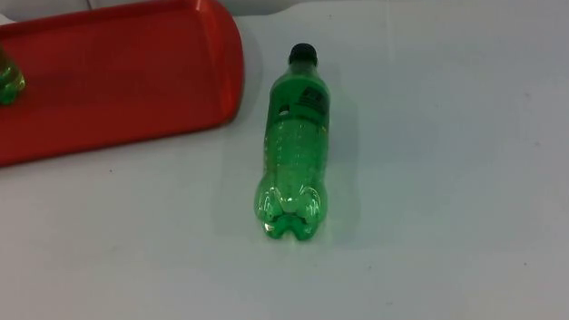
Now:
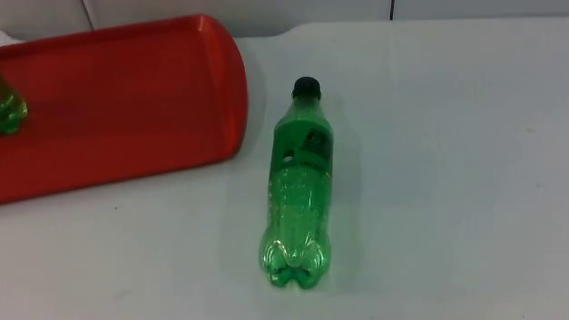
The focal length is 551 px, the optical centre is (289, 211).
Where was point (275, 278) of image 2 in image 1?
[270, 228]
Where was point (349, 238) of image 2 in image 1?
[346, 194]
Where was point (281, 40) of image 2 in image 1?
[278, 18]
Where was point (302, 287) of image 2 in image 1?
[298, 239]
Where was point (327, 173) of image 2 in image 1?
[323, 127]
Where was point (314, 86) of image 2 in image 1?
[310, 51]
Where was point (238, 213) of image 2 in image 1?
[234, 173]
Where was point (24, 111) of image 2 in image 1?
[22, 82]
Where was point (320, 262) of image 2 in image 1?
[317, 209]
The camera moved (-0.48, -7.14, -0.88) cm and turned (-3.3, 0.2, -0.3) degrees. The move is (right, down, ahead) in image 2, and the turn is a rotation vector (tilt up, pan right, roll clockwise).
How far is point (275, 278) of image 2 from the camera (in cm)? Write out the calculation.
Match in image 1: (270, 228)
Lens distortion: small
Without the rotation = (270, 228) rotated by (3.3, -0.2, 0.3) degrees = (268, 196)
Disparity in y = 196 - 278 = -82 px
Pixels from centre = 196 - 211 = -15 px
Depth = (focal length * move down - pixels from centre * move ahead) / disparity = (551 * (-7.14) - (-15) * (-0.88)) / (-82) = (-3934.14 - 13.2) / (-82) = -3947.34 / (-82) = 48.1 cm
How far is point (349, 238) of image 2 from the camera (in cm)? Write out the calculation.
Match in image 1: (346, 194)
Lens distortion: small
Without the rotation = (346, 194) rotated by (3.3, -0.2, 0.3) degrees = (344, 162)
Disparity in y = 162 - 238 = -76 px
Pixels from centre = 162 - 211 = -49 px
Depth = (focal length * move down - pixels from centre * move ahead) / disparity = (551 * (-7.14) - (-49) * (-0.88)) / (-76) = (-3934.14 - 43.12) / (-76) = -3977.26 / (-76) = 52.3 cm
